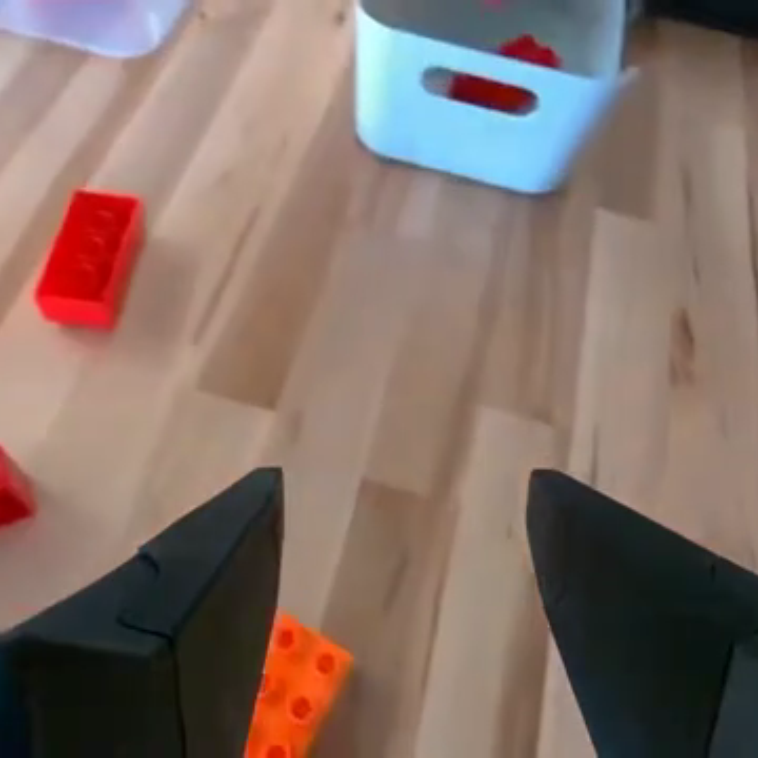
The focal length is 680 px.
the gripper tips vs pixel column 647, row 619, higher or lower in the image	higher
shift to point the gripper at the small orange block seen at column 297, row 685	30 mm to the left and 119 mm down
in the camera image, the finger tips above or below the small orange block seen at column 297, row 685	above
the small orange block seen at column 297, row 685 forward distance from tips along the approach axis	86 mm
